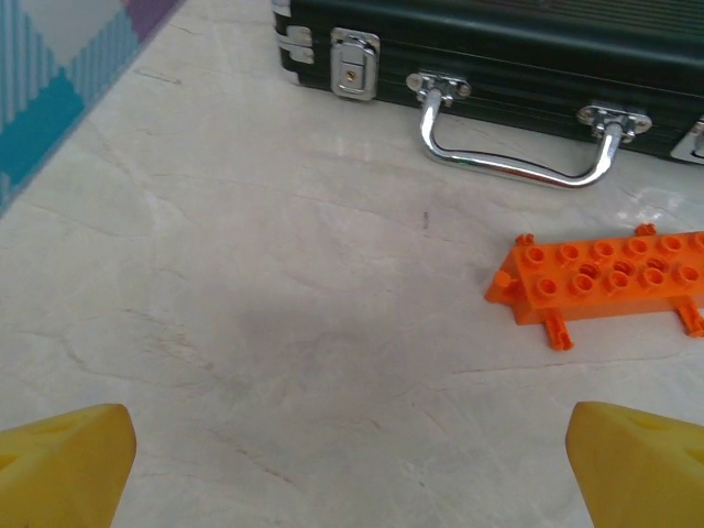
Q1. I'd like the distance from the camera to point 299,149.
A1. 0.258 meters.

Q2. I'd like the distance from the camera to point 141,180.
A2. 0.246 meters.

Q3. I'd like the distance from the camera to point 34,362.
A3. 0.192 meters.

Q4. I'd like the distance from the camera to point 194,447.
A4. 0.174 meters.

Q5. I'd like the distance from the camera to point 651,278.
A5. 0.191 meters.

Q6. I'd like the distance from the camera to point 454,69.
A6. 0.232 meters.

